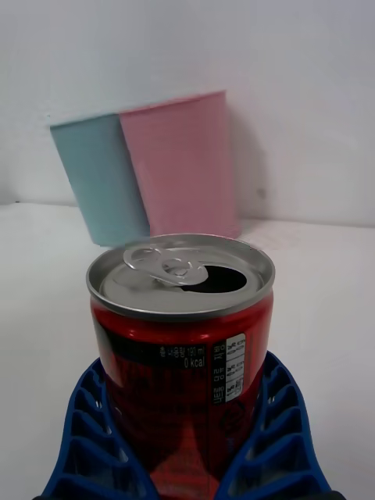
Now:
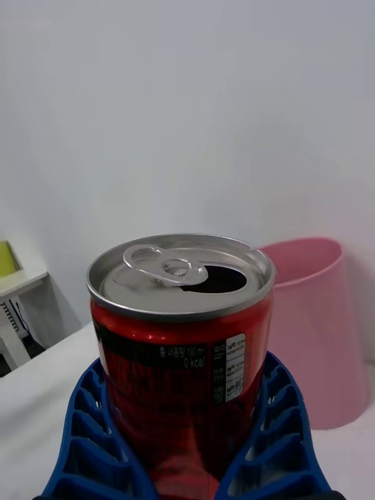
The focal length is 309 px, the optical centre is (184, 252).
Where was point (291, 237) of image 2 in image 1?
[187, 97]
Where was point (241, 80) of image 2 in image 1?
out of view
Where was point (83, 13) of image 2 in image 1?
out of view
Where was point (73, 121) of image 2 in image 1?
out of view
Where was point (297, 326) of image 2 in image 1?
[179, 151]
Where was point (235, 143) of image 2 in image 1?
out of view
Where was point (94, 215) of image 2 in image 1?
out of view
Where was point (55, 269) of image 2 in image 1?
out of view
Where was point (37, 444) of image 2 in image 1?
out of view
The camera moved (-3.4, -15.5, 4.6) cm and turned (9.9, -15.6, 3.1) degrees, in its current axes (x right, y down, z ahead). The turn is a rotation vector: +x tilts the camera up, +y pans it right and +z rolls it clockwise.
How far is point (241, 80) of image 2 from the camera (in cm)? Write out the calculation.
Same point in image 1: out of view, so can't triangulate
Depth by eye ≈ 44.9 cm
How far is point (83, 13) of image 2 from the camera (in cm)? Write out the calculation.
Same point in image 1: out of view, so can't triangulate
Depth by eye ≈ 63.1 cm
